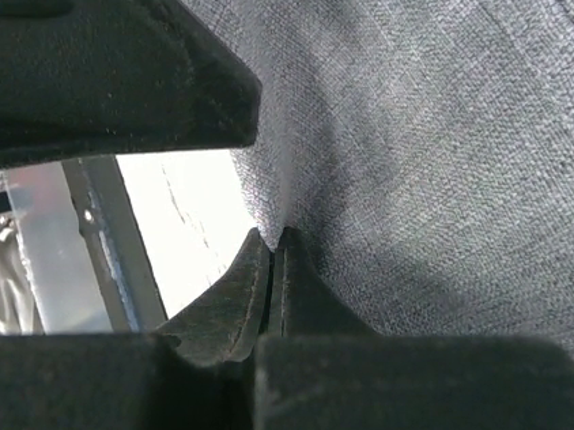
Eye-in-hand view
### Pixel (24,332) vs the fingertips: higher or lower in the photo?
In the photo, pixel (24,332) appears lower than the fingertips.

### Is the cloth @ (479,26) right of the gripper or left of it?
Right, as far as I can tell.

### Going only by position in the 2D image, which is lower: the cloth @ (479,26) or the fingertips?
The fingertips are lower in the 2D image.

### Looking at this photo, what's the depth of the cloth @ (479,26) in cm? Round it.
Depth: 10 centimetres.

